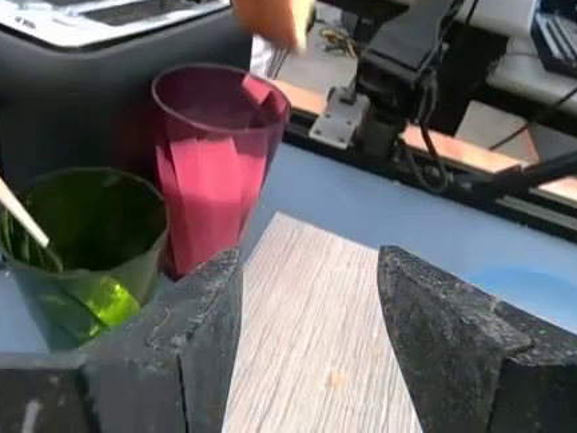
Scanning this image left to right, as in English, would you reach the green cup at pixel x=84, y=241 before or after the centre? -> Before
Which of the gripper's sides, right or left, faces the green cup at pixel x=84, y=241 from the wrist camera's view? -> Left
